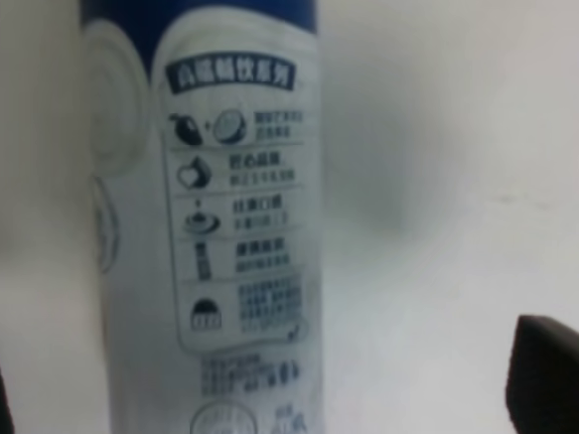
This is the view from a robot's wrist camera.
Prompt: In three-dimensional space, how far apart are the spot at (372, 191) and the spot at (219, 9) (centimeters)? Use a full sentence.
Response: The actual distance between the spot at (372, 191) and the spot at (219, 9) is close to 7.1 centimeters.

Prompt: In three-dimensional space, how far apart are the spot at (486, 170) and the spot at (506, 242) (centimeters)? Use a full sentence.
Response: The actual distance between the spot at (486, 170) and the spot at (506, 242) is close to 2.1 centimeters.

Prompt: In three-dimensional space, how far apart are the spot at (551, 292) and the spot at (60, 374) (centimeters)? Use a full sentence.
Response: The actual distance between the spot at (551, 292) and the spot at (60, 374) is close to 13.8 centimeters.

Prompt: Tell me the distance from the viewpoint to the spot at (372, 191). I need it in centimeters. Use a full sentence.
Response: From the viewpoint of this photo, the spot at (372, 191) is 16.4 centimeters away.

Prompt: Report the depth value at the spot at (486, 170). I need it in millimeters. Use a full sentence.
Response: From where the picture was taken, the spot at (486, 170) is about 165 millimeters away.

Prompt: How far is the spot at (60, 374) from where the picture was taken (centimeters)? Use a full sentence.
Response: The spot at (60, 374) appears at a camera distance of 16.6 centimeters.

